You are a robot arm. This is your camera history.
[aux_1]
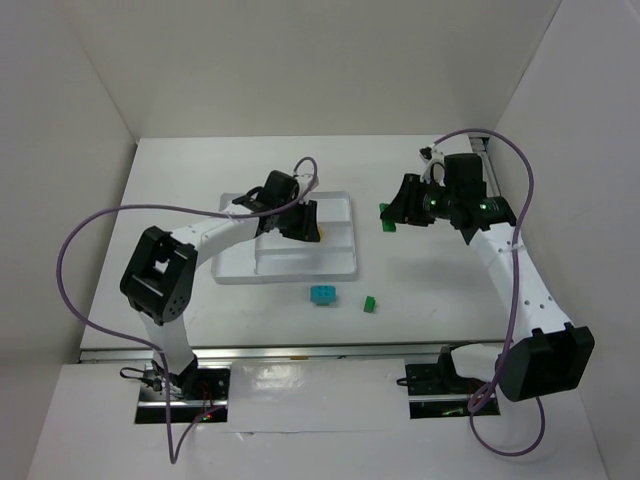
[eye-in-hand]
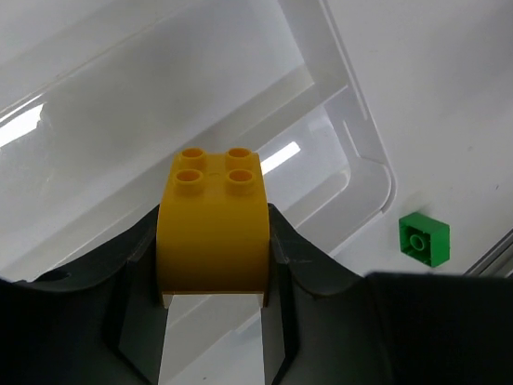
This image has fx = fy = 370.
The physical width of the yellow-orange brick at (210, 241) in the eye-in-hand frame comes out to 3 cm.
